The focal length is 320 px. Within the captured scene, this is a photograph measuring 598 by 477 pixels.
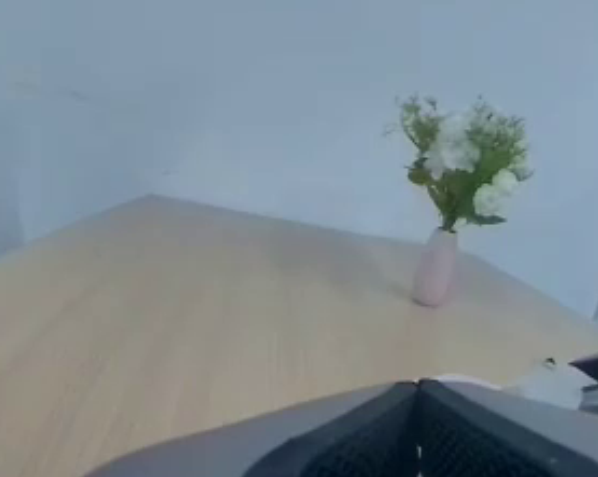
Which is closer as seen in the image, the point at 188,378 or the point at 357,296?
the point at 188,378

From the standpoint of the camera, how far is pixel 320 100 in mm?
863

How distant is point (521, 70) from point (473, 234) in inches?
23.71

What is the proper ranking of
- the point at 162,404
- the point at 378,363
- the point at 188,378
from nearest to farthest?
the point at 162,404, the point at 188,378, the point at 378,363

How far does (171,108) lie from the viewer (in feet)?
2.827

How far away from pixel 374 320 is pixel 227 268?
0.227 meters

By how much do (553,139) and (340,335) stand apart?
110.8 cm

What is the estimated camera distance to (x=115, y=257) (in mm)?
455

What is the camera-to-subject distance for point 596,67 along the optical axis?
81.9 centimetres

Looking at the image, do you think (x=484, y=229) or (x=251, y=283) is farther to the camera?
(x=484, y=229)

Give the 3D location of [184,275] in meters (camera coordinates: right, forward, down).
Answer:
(-0.152, 0.449, 0.048)

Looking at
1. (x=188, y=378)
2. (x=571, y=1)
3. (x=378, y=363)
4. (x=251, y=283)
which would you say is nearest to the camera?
(x=188, y=378)

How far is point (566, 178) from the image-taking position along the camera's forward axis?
92.6 cm

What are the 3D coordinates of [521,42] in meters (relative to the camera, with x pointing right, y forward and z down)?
(0.695, 0.810, -0.685)

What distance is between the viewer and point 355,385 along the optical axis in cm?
27.5

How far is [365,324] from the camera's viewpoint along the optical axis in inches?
15.45

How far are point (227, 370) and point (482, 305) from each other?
17.58 inches

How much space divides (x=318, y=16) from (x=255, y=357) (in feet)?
2.872

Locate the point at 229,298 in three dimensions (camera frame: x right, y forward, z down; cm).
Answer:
(-8.4, 40.8, 7.2)

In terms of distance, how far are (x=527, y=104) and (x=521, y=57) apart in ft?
0.555

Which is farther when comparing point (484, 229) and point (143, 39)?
point (484, 229)

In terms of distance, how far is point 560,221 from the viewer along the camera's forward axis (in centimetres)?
96.6

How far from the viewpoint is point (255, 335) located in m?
0.336
